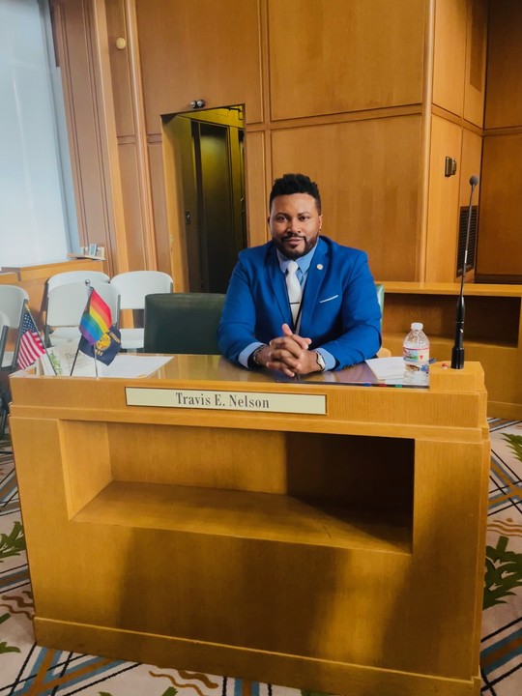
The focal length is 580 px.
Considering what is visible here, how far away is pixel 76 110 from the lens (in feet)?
18.6

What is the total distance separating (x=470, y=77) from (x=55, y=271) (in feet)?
14.0

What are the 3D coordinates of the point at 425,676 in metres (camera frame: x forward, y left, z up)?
(1.65, -0.47, -0.94)

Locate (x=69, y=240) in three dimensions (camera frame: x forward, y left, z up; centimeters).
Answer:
(617, 205, 115)

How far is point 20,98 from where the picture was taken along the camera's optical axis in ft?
17.9

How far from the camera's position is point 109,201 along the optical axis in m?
5.75

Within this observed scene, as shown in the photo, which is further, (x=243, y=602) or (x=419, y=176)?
(x=419, y=176)

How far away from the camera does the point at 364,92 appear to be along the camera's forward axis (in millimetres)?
4605

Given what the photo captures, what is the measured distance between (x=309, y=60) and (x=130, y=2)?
1.88 m

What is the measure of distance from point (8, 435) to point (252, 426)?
3.04 metres

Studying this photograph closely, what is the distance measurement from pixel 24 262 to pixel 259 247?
3.99 m

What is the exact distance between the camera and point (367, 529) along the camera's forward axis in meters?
1.70

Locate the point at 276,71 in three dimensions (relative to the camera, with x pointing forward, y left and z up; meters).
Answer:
(4.87, -0.13, 2.33)

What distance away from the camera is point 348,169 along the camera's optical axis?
4.82 meters

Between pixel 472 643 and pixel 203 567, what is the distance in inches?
31.2

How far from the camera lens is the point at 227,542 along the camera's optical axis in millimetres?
1714

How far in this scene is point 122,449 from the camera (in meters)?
2.01

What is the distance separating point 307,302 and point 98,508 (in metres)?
1.07

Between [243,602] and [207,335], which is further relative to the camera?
[207,335]

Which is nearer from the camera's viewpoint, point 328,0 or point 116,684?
point 116,684

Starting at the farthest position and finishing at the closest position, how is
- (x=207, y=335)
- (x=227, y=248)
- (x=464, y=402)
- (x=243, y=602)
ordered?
(x=227, y=248)
(x=207, y=335)
(x=243, y=602)
(x=464, y=402)

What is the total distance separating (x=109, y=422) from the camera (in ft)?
6.48

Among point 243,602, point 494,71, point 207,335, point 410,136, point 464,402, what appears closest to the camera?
point 464,402
